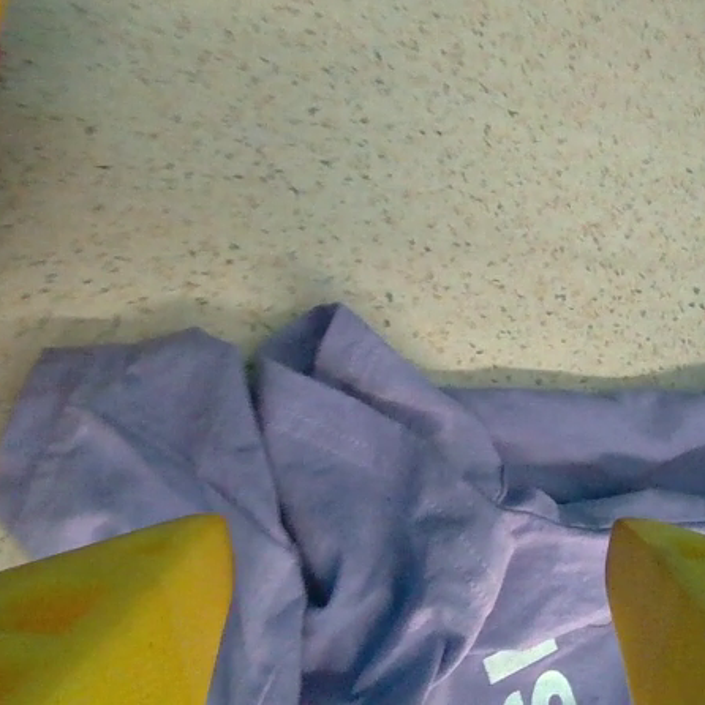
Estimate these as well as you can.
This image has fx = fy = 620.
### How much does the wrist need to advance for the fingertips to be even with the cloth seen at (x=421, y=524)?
8.6 centimeters

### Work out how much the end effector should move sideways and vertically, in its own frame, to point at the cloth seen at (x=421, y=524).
right: 0.1 centimeters and down: 8.1 centimeters

